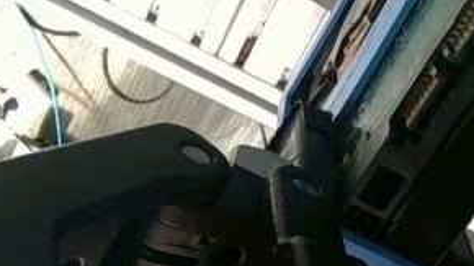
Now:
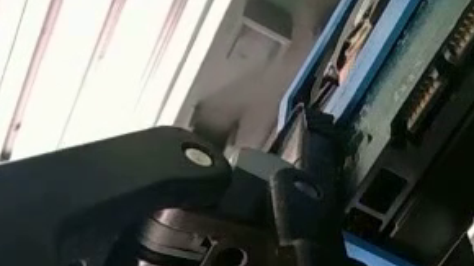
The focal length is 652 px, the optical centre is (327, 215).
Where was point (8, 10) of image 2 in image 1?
out of view
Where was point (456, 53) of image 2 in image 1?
moved
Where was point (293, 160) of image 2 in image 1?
moved
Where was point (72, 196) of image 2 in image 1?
on the gripper
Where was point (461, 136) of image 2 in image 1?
moved
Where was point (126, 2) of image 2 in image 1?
out of view
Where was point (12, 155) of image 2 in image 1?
out of view
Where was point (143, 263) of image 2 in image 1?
on the gripper
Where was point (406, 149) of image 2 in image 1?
moved
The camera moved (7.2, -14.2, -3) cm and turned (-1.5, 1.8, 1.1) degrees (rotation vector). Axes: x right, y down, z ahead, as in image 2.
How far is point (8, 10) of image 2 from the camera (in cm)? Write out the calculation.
In image 1: out of view, so can't triangulate
Estimated depth: about 47.6 cm
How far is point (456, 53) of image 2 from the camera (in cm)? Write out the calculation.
In image 1: it moved, so can't triangulate
Estimated depth: about 12.0 cm
